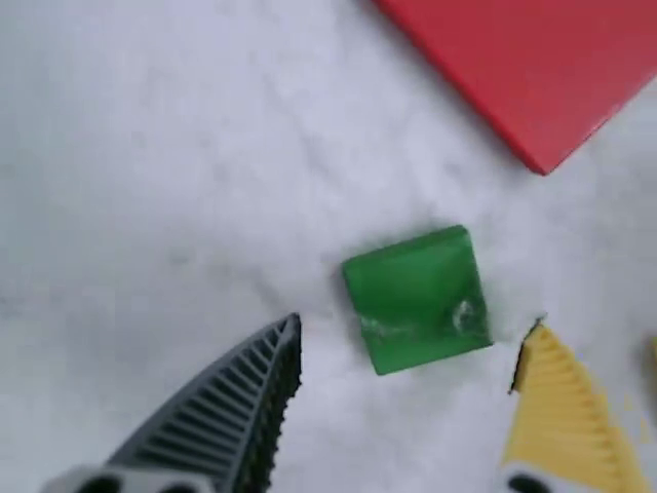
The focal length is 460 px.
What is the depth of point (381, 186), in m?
0.13
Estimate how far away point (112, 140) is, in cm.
12.6
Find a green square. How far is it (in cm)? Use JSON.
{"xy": [416, 295], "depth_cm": 13.1}
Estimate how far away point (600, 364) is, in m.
0.14
